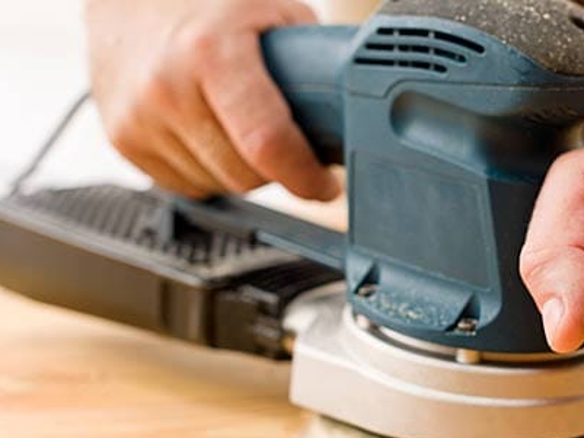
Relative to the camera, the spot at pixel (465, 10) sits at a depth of 73.2cm.
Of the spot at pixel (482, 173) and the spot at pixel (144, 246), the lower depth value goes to the spot at pixel (482, 173).
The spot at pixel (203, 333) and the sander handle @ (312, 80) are 11.9cm apart.
